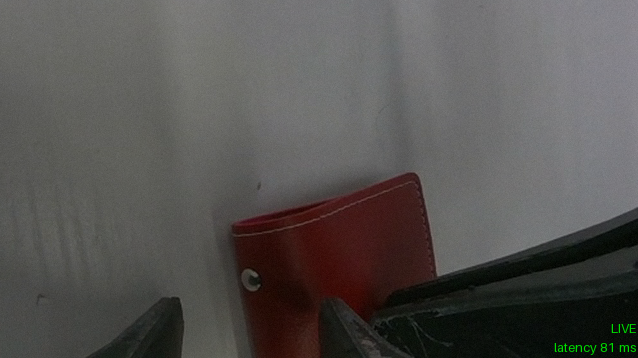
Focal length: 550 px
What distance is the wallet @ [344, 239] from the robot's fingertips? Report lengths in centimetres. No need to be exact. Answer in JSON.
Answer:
{"estimate_cm": 4}
